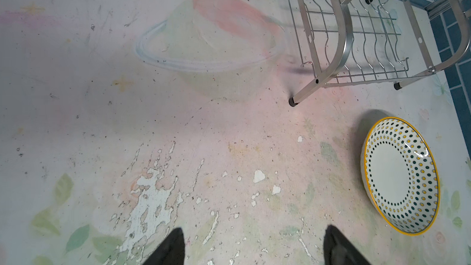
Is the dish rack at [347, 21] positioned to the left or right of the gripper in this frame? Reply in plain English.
With the gripper as reference, the dish rack at [347, 21] sits to the right.
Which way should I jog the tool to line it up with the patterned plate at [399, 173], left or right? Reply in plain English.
From the hand's current position, the patterned plate at [399, 173] is to the right.
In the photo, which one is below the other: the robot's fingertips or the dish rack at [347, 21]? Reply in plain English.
The robot's fingertips appear below the dish rack at [347, 21] in the photo.
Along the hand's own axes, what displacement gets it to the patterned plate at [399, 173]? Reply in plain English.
In the end effector's own frame, reaching the patterned plate at [399, 173] takes a move of 30.1 cm right, 20.1 cm down and 25.9 cm forward.
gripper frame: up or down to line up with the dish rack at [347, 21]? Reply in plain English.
For pointing at the dish rack at [347, 21], the required vertical shift in the gripper frame is up.
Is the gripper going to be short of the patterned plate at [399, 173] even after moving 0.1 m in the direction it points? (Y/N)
Y.
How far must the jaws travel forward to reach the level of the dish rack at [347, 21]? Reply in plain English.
The along-axis distance from the fingertips to the dish rack at [347, 21] works out to 20.0 cm.
